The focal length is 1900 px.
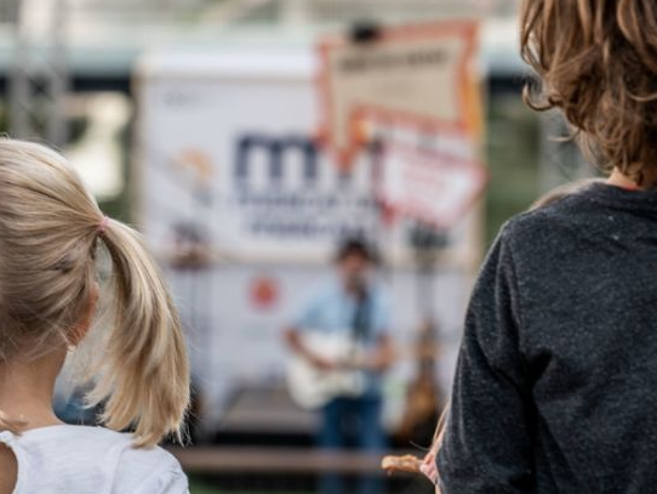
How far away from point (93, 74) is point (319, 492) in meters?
5.76

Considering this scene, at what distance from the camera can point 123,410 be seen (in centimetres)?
184

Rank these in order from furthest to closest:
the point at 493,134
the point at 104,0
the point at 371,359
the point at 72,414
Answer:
the point at 493,134, the point at 104,0, the point at 371,359, the point at 72,414

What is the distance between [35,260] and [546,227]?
1.62ft

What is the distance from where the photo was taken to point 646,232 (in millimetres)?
1571

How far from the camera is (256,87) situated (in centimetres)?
1240

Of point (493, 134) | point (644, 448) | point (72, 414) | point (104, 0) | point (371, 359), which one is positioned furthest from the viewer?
point (493, 134)

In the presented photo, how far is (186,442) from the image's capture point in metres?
1.95

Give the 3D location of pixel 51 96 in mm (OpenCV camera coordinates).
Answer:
(-1704, -925, 11749)

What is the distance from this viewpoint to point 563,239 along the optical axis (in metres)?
1.57

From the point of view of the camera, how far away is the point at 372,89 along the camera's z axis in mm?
11383

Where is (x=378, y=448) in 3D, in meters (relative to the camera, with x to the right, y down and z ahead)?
(0.29, 1.17, 11.03)

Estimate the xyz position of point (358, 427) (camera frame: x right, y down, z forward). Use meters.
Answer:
(0.18, 1.07, 11.24)

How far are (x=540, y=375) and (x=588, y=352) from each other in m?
0.06

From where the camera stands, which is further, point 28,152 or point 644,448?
point 28,152

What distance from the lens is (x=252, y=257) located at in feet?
40.1

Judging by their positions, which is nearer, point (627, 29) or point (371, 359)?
point (627, 29)

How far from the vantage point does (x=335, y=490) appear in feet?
34.0

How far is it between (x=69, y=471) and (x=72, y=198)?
0.84 ft

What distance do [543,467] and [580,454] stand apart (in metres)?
0.06

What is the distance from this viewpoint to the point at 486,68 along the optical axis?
613 inches

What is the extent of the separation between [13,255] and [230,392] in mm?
10553

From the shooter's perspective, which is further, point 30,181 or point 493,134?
point 493,134
